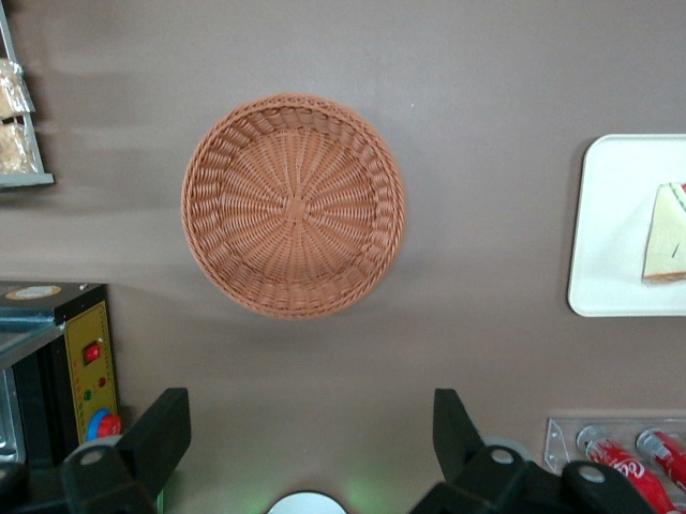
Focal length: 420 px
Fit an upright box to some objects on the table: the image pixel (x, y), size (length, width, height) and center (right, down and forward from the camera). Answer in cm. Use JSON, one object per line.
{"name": "round wicker basket", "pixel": [294, 207], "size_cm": [28.5, 28.4, 5.2], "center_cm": [-6.6, -6.3, 57.2]}

